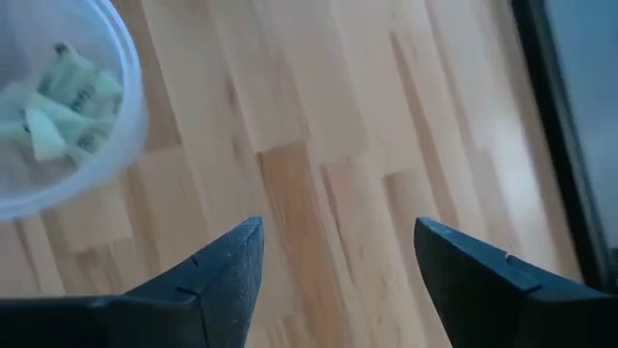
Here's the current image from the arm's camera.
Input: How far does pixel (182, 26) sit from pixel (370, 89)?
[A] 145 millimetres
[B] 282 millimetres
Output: A
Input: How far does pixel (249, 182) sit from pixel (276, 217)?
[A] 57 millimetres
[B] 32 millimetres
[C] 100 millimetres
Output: B
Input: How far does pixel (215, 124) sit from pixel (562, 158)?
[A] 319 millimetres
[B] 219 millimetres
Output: A
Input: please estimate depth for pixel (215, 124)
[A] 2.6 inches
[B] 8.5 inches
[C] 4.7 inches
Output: B
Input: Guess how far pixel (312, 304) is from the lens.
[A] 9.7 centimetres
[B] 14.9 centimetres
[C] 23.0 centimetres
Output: C
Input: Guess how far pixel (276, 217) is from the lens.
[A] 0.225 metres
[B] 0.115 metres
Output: A
